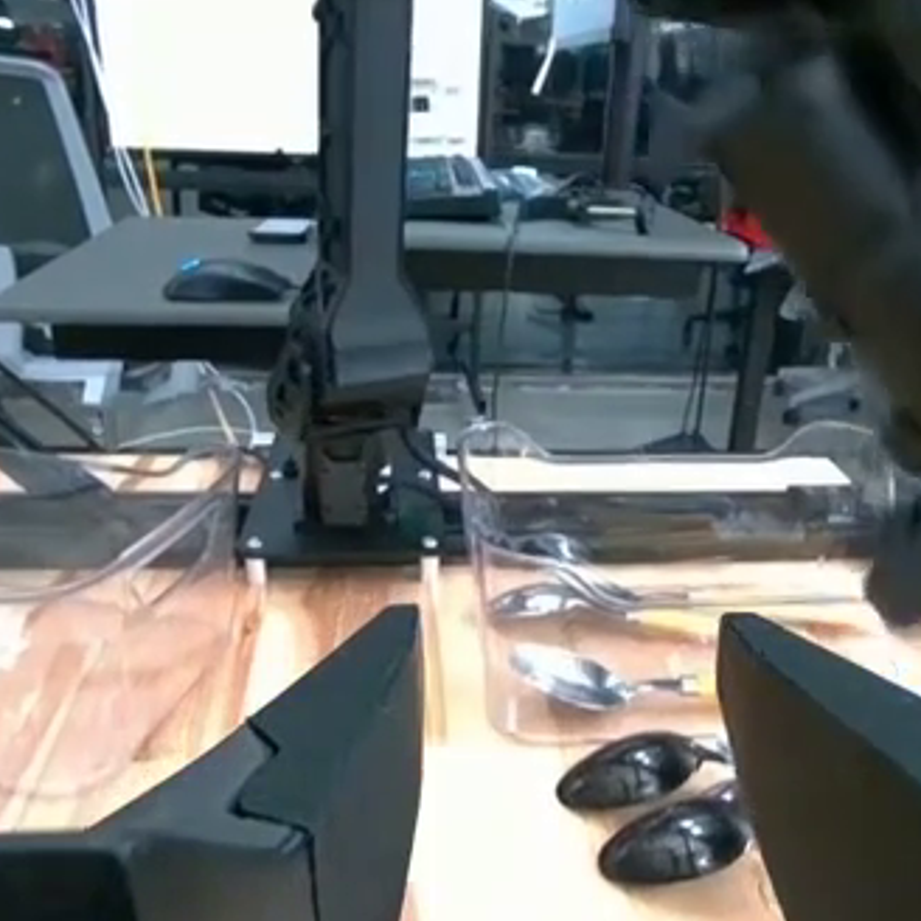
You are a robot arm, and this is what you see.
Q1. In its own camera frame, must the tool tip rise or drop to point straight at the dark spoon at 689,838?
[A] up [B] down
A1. [B]

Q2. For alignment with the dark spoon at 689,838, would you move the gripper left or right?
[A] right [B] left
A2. [A]

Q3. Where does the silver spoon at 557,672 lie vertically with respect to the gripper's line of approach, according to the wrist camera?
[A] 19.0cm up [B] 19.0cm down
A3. [B]

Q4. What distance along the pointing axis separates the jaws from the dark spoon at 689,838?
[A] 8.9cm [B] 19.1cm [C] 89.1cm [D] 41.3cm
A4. [B]

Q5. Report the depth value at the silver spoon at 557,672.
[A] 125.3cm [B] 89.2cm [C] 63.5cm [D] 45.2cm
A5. [D]

